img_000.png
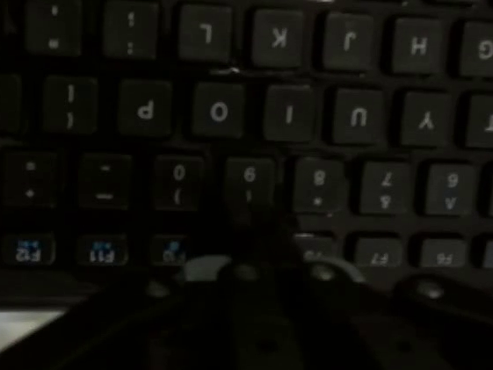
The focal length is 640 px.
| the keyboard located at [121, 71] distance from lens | 15.8cm |
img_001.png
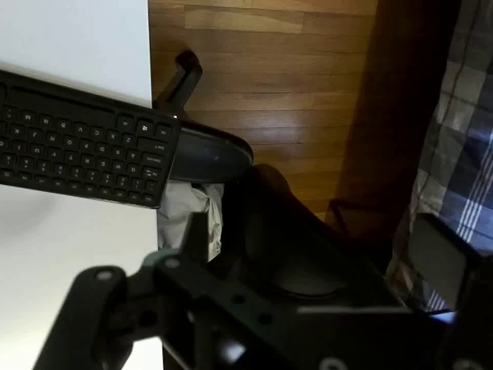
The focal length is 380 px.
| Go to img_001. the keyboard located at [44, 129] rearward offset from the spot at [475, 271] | 32.4cm |
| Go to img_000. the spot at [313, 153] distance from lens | 17.8cm |
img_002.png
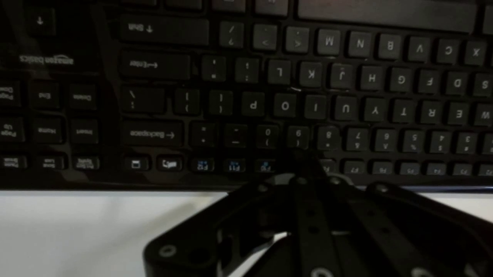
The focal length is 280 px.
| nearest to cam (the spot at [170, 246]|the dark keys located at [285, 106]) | The spot at [170, 246] |
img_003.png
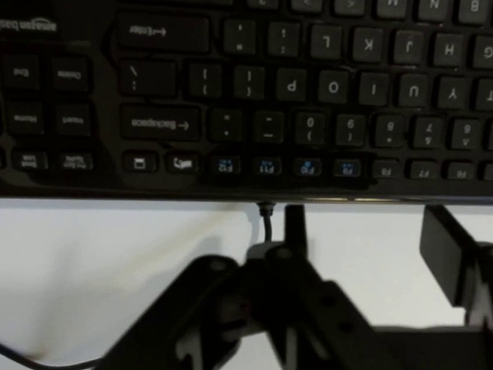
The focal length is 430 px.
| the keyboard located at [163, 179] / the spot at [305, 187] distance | 6.7cm |
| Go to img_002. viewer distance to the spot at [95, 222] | 19.6cm |
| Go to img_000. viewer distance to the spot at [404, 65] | 17.8cm |
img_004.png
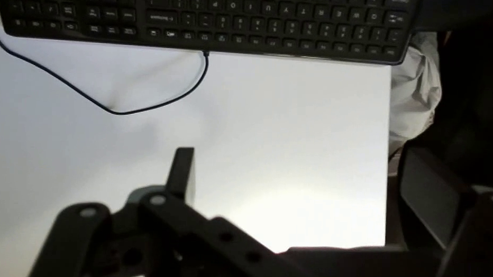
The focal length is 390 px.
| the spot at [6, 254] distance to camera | 69.8cm |
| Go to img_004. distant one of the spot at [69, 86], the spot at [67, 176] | The spot at [67, 176] |
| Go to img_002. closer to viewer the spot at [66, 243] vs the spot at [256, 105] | The spot at [256, 105] |
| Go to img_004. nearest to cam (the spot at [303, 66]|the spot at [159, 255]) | The spot at [159, 255] |
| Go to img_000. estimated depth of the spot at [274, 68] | 16.9cm |
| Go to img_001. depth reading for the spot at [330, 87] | 136.7cm |
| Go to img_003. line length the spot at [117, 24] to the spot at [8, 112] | 6.0cm |
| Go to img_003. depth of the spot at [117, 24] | 18.3cm |
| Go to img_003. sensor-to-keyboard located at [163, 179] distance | 20.2cm |
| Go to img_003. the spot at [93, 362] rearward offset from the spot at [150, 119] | 6.1cm |
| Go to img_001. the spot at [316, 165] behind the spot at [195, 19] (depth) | 37.6cm |
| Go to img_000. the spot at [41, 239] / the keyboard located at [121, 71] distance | 4.7cm |
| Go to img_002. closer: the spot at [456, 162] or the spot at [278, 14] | The spot at [278, 14] |
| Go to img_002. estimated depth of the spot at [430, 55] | 17.5cm |
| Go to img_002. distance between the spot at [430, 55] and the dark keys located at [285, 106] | 9.7cm |
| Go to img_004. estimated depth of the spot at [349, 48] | 43.9cm |
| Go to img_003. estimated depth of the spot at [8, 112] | 19.1cm |
